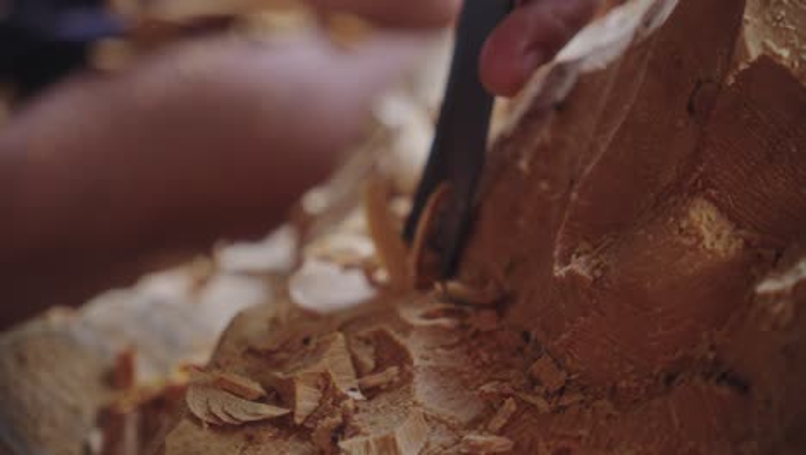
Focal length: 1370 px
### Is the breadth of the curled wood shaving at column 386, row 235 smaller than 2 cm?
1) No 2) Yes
2

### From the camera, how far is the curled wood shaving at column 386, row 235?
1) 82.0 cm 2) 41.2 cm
2

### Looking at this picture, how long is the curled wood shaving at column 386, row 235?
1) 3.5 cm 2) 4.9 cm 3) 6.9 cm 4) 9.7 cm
1

